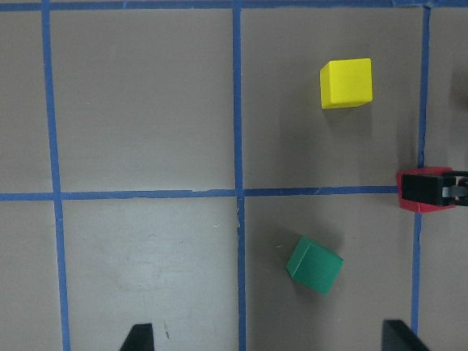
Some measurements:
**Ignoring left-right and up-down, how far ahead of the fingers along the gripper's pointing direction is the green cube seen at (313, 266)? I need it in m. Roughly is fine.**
0.29 m

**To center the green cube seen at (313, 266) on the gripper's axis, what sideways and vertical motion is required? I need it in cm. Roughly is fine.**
8 cm to the right, 6 cm down

